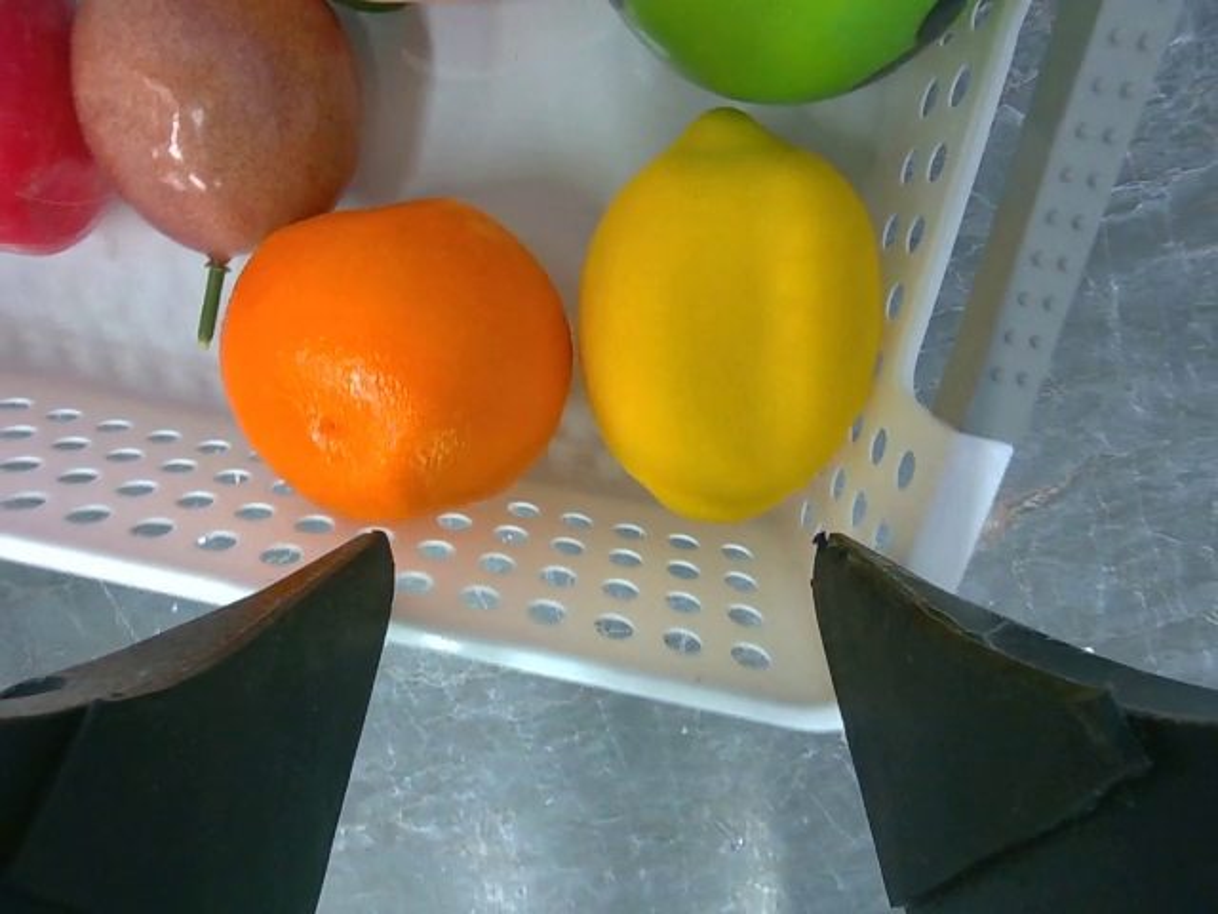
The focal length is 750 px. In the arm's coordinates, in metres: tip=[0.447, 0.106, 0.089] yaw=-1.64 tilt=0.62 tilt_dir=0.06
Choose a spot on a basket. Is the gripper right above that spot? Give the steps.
Basket: pixel (571, 591)
Where the gripper would land: (623, 452)
Error right in the picture ≈ -0.007 m
Error up in the picture ≈ -0.018 m
Picture right, in the arm's axes = (cos(yaw), sin(yaw)) = (cos(-1.64), sin(-1.64)) = (-0.069, -0.998)
Picture up, in the arm's axes = (-sin(yaw), cos(yaw)) = (0.998, -0.069)
Move = error right · picture right + error up · picture up = -0.007 · (-0.069, -0.998) + (-0.018) · (0.998, -0.069) = (-0.017, 0.008) m
Goal = tip + move = (0.447, 0.106) + (-0.017, 0.008) = (0.430, 0.114) m
Length of the move = √((-0.017)² + 0.008²) = 0.019 m
Lined up (within 0.02 m)? 0.019 < 0.02, so yes
